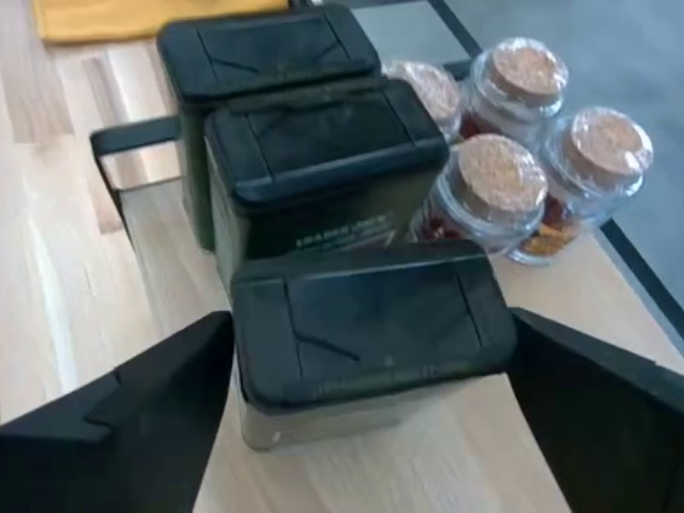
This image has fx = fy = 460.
The depth gap between the spot at (x=278, y=302) and the farther spot at (x=661, y=173) is 1582 mm.
The depth gap between the spot at (x=425, y=445) and the farther spot at (x=27, y=252) is 152 mm.
The depth gap between the spot at (x=539, y=352) and the farther spot at (x=161, y=120) is 71 mm.
The depth gap between the shelf board located at (x=469, y=456) and the farther spot at (x=114, y=318) is 142 mm.
The distance of the shelf board located at (x=469, y=456) from the spot at (x=661, y=173) is about 1896 mm.
